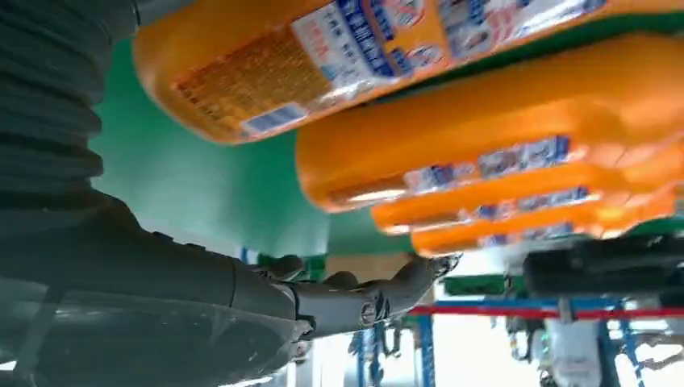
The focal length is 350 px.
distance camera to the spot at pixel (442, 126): 21.7 centimeters
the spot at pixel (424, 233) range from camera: 42.2 centimeters
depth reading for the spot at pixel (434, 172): 23.6 centimeters
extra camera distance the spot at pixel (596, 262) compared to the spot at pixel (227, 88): 49.0 centimeters
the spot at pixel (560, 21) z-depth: 12.4 centimeters
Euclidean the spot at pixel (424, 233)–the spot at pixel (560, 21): 31.8 centimeters
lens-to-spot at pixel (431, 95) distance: 22.6 centimeters
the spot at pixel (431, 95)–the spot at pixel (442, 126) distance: 2.4 centimeters
